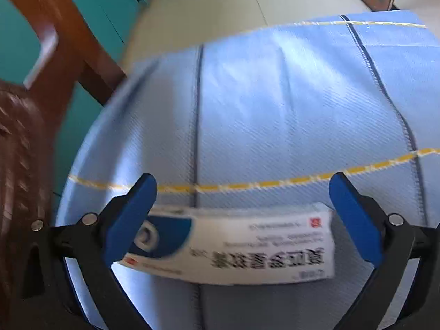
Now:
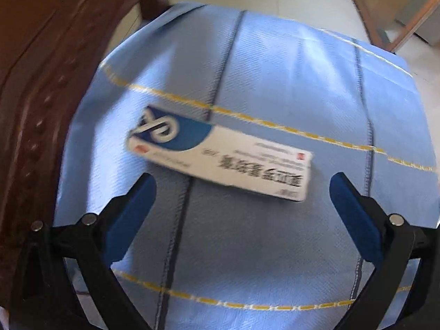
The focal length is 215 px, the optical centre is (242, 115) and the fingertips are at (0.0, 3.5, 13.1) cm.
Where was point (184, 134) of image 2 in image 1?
[165, 237]
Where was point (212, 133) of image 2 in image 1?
[194, 228]
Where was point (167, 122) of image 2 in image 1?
[144, 227]
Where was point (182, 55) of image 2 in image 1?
[150, 132]
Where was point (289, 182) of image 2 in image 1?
[307, 261]
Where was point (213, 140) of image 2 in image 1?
[197, 237]
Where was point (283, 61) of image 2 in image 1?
[266, 90]
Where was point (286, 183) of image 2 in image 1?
[303, 264]
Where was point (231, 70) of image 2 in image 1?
[205, 131]
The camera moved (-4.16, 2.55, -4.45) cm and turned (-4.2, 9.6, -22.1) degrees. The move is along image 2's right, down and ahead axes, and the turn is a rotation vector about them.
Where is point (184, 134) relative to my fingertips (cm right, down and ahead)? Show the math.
Same point in image 1: (165, 237)
Lens distortion: too large to triangulate
Depth ≈ 14.6 cm
Right of the camera = (x − centre x) × depth ÷ focal length = (184 − 242) × 14.6 ÷ 215 = -3.9 cm
Down from the camera = (y − centre y) × depth ÷ focal length = (134 − 115) × 14.6 ÷ 215 = 1.3 cm
From the fingertips = (right, down, depth) − fingertips = (-3.9, 1.3, 14.6) − (0.0, 3.5, 13.1) = (-3.9, -2.2, 1.5) cm
Is that point where the fingertips would close? no
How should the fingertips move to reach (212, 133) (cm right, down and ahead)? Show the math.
Same point in image 1: (194, 228)
Lens distortion: too large to triangulate
Depth ≈ 15.0 cm
Right of the camera = (x − centre x) × depth ÷ focal length = (212 − 242) × 15.0 ÷ 215 = -2.1 cm
Down from the camera = (y − centre y) × depth ÷ focal length = (133 − 115) × 15.0 ÷ 215 = 1.3 cm
From the fingertips = (right, down, depth) − fingertips = (-2.1, 1.3, 15.0) − (0.0, 3.5, 13.1) = (-2.1, -2.2, 1.9) cm
Is that point where the fingertips would close? no
